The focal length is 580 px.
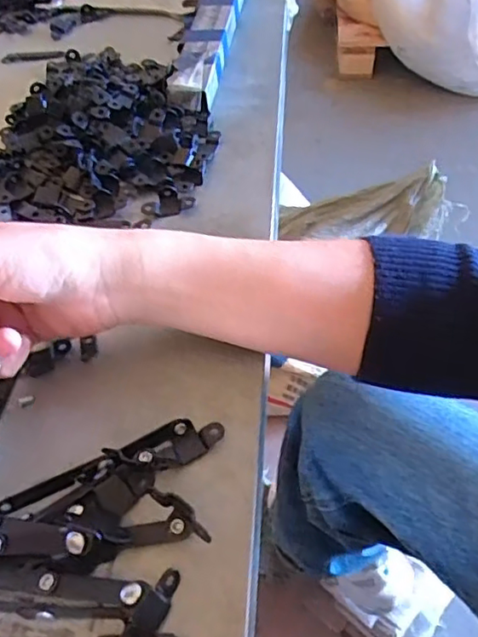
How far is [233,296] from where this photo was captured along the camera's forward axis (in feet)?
0.904

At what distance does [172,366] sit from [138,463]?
5.4cm

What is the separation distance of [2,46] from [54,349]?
33.6 centimetres

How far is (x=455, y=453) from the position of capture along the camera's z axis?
46.9 centimetres

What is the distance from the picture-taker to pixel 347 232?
1.065 metres

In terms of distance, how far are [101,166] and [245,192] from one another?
99 millimetres

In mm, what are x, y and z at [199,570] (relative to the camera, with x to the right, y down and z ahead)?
(-16, 102, 248)

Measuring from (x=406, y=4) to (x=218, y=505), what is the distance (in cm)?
169.0

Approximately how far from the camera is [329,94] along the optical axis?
5.884 feet

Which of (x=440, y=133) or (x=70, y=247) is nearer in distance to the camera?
(x=70, y=247)

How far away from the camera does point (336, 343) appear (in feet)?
0.953

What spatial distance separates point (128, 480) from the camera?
26.6 centimetres

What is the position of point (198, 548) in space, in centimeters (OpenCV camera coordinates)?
(-1.7, 9.6, 25.2)

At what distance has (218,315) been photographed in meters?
0.280

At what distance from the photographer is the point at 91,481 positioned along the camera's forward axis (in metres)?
0.265

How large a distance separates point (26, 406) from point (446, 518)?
0.332 meters

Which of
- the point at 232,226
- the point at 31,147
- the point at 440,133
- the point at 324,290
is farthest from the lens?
the point at 440,133

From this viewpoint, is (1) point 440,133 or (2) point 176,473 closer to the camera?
(2) point 176,473

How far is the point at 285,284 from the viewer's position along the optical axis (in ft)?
0.901

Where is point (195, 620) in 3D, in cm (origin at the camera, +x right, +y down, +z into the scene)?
(-1.7, 11.7, 23.9)

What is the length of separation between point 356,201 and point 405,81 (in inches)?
34.17

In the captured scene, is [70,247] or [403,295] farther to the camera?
[403,295]

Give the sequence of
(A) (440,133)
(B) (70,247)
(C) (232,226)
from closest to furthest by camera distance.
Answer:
(B) (70,247), (C) (232,226), (A) (440,133)
